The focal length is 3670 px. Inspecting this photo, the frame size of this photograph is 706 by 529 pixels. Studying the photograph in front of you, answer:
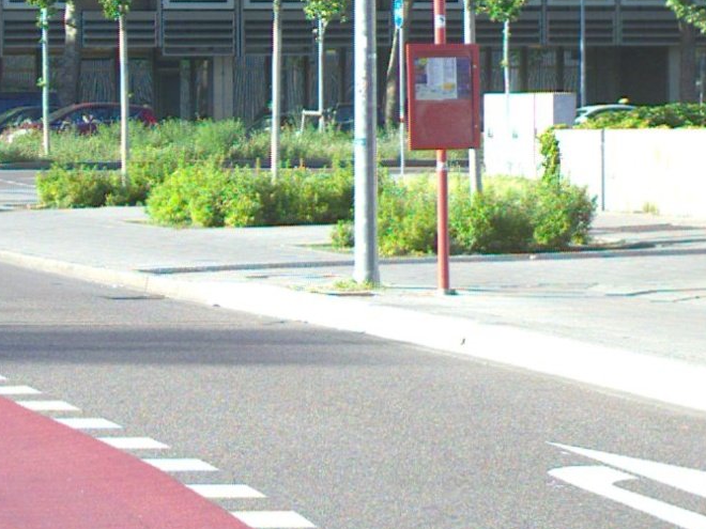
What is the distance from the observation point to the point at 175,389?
19183mm

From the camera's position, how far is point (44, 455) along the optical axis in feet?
50.7

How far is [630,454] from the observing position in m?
15.9

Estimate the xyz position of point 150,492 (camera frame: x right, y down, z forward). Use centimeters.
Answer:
(-78, 87, 1409)

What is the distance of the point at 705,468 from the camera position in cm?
1540

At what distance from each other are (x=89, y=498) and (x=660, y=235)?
2122 centimetres

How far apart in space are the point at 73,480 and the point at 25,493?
54cm

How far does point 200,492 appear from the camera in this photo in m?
14.1

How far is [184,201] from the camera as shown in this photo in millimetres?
41797

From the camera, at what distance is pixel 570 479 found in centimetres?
1498

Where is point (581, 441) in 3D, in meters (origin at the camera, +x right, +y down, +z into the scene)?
(1.02, 0.79, 16.53)

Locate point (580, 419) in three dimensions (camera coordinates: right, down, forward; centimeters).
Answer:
(109, 74, 1769)

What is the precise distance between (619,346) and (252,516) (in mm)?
7301

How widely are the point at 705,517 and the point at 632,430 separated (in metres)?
3.60

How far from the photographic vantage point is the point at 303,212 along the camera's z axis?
3996 cm

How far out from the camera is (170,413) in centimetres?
1766
